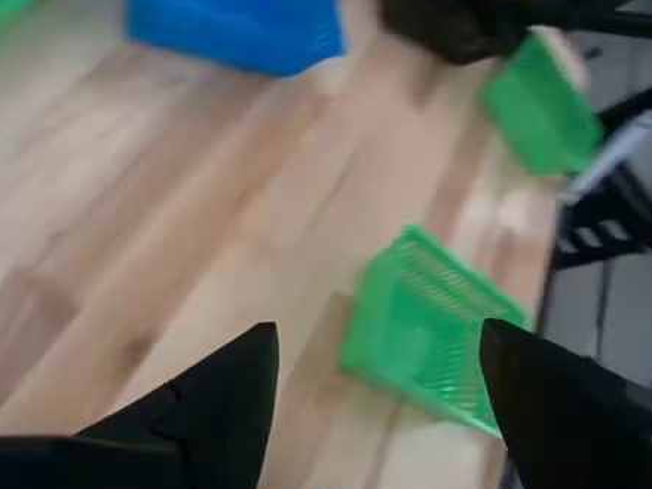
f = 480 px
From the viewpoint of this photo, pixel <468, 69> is 58.3 cm away.
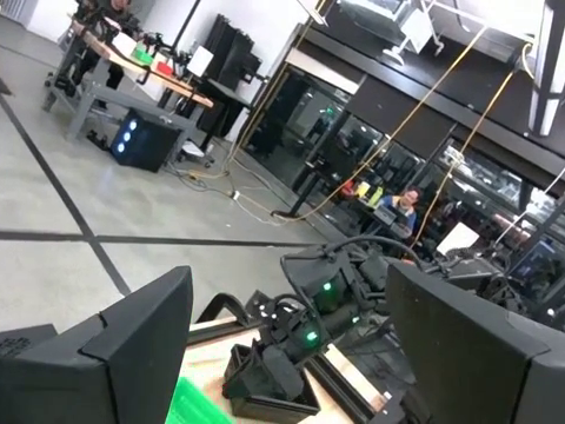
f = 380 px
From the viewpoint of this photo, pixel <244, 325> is 83.1 cm away.
